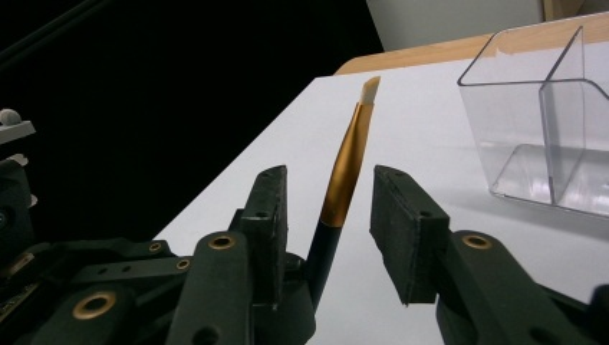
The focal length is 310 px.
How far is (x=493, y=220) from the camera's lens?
0.22 meters

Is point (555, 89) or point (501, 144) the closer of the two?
point (555, 89)

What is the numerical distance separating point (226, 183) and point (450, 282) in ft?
1.46

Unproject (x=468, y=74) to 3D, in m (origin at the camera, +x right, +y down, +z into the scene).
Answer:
(0.101, -0.060, 0.190)

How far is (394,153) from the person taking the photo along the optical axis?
0.33 m

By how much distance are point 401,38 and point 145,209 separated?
1408 millimetres

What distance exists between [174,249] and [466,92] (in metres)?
0.39

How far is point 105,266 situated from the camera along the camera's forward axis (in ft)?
0.40

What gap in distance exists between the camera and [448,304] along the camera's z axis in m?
0.07

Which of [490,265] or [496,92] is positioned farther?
[496,92]

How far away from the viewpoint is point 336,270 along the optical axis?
0.26 m

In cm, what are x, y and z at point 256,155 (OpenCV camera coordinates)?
(-7.6, -2.6, 50.2)

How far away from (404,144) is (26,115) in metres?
1.11

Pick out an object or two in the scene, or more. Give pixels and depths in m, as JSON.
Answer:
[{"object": "thin brush", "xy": [348, 166], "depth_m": 0.086}]

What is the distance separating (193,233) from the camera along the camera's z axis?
42.8 cm

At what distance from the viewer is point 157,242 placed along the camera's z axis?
135 millimetres

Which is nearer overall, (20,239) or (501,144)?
(20,239)

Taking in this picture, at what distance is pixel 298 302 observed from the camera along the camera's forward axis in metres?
0.09
